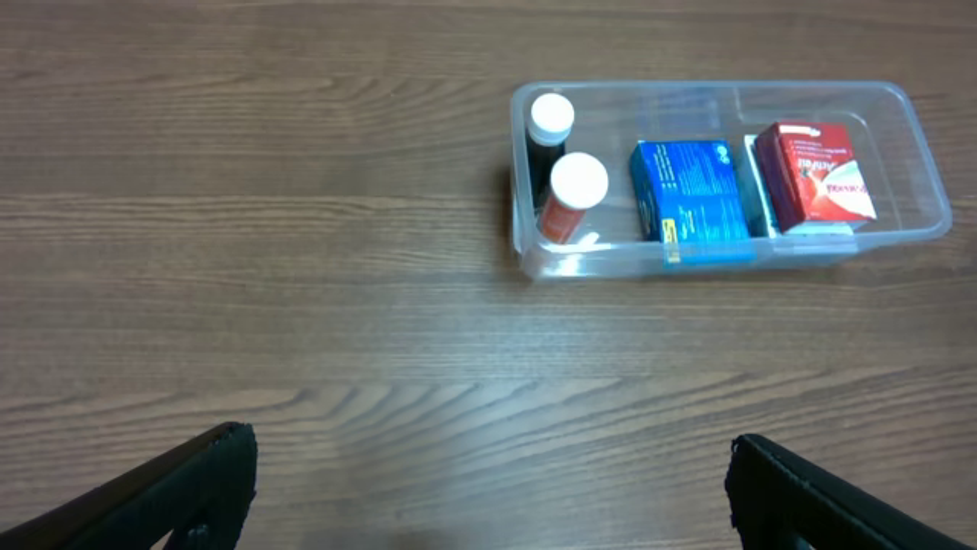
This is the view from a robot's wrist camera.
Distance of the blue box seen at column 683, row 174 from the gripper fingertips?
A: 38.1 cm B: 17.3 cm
A
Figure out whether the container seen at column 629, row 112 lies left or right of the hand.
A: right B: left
A
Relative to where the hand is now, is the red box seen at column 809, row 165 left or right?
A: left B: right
B
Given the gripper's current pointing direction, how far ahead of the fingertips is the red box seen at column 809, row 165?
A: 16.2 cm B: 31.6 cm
B
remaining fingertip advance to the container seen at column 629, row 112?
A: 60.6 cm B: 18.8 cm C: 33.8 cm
C
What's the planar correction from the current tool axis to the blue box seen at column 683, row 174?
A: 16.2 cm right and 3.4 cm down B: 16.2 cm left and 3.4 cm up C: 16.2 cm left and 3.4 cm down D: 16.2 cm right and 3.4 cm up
A
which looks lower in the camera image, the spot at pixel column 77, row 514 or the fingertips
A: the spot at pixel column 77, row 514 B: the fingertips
A
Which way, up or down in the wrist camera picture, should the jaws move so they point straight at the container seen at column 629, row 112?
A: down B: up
B
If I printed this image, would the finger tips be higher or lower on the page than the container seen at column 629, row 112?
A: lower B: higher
A
